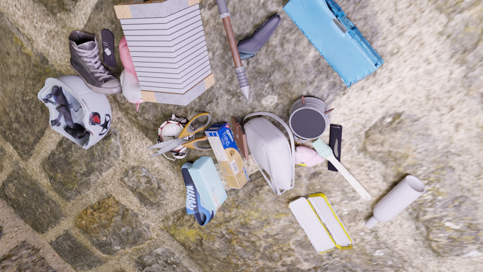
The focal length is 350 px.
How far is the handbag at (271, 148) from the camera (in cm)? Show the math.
Edge pixels: (253, 112), (292, 187)
Physical size across the line of sight ≈ 23.1 cm
Apparent size = sqrt((292 - 253)^2 + (187 - 112)^2) = 85 px
Depth = focal length * physical size / apparent size = 350 * 23.1 / 85 = 95.1 cm
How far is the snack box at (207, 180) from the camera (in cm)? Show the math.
Edge pixels: (197, 159), (218, 209)
Physical size across the line of sight ≈ 18.0 cm
Apparent size = sqrt((218 - 197)^2 + (209 - 159)^2) = 54 px
Depth = focal length * physical size / apparent size = 350 * 18.0 / 54 = 116.7 cm
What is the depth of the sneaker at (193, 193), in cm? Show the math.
Edge pixels: (181, 165), (209, 221)
Physical size across the line of sight ≈ 21.4 cm
Apparent size = sqrt((209 - 181)^2 + (221 - 165)^2) = 63 px
Depth = focal length * physical size / apparent size = 350 * 21.4 / 63 = 118.9 cm
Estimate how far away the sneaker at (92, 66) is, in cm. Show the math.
Edge pixels: (73, 30), (109, 94)
Physical size across the line of sight ≈ 22.7 cm
Apparent size = sqrt((109 - 73)^2 + (94 - 30)^2) = 73 px
Depth = focal length * physical size / apparent size = 350 * 22.7 / 73 = 108.8 cm
